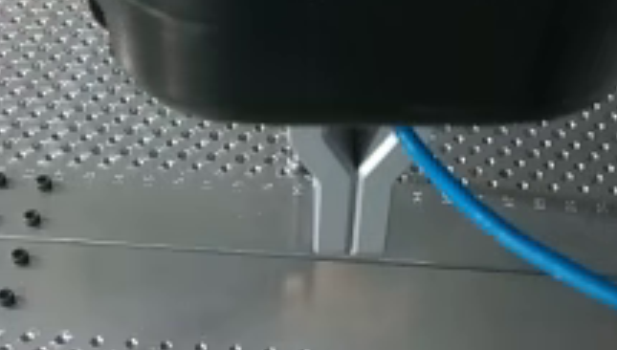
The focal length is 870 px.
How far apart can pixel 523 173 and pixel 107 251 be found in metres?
0.281

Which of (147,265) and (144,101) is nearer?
(147,265)

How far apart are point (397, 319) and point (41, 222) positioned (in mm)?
232

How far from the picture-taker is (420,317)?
515mm

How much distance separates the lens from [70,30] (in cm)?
67.7

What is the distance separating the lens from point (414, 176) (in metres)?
0.591

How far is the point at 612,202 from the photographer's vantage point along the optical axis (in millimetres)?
581

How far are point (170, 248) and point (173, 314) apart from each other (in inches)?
1.90

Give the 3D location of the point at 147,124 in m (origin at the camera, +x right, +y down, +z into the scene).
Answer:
(-0.114, -0.035, 0.614)

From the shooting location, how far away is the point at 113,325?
0.503 m

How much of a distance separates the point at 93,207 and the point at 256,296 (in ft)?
0.416

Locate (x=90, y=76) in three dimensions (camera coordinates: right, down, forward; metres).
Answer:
(-0.161, -0.073, 0.643)

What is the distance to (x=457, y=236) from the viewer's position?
1.826ft

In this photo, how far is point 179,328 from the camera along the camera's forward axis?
19.83 inches

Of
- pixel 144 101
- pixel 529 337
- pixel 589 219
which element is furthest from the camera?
pixel 144 101

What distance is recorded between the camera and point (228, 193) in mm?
573

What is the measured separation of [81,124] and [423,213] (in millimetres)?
245

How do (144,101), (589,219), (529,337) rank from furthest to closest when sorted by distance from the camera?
(144,101), (589,219), (529,337)

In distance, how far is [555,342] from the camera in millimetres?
508

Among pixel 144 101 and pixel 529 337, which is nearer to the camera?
pixel 529 337

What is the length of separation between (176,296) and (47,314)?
0.248 feet

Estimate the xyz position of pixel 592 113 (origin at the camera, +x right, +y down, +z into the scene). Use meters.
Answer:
(0.205, -0.044, 0.637)

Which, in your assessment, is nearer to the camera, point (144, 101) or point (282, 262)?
point (282, 262)
